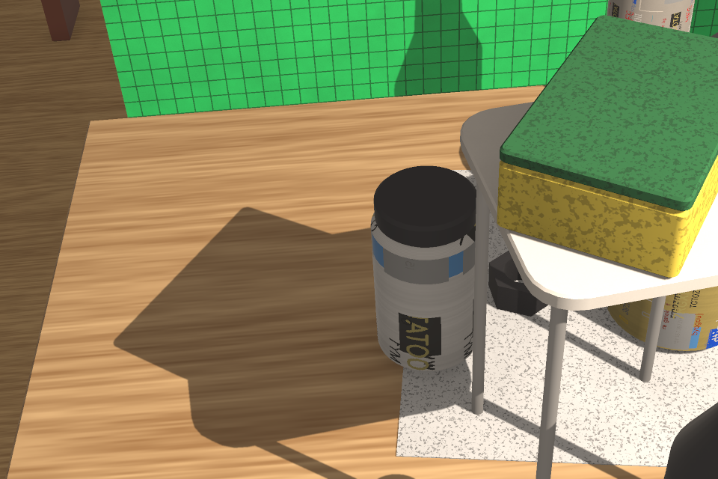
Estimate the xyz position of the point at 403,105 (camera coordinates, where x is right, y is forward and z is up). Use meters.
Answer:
(0.036, 0.856, 0.107)

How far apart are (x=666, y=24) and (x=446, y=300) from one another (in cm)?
29.3

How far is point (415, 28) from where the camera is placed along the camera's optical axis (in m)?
1.031

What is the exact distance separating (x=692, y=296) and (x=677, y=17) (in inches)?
9.41

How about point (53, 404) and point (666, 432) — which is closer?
point (666, 432)

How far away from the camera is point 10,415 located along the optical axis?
1.823 meters

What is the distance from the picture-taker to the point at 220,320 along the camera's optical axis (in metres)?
0.683

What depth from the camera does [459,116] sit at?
2.758 ft

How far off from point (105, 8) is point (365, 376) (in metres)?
0.525

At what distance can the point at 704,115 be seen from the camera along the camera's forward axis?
0.413 meters

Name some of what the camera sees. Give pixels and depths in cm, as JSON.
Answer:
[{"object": "jar", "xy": [425, 266], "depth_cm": 57.6}]

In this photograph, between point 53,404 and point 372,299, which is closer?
point 53,404

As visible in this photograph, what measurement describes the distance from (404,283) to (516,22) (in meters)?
0.518

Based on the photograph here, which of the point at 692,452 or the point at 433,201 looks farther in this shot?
the point at 433,201

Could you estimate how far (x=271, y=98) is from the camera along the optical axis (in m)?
1.073

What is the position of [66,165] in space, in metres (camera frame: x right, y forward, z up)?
(-0.649, 2.365, 0.165)

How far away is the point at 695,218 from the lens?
0.398 m

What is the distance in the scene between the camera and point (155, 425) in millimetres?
620
